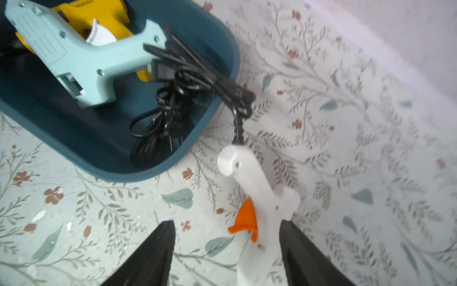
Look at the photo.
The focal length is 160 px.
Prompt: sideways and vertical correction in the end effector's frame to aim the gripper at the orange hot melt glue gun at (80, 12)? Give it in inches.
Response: Shift 6.4 inches left and 5.0 inches up.

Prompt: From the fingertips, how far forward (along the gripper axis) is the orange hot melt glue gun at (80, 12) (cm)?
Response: Looks like 15.1 centimeters.

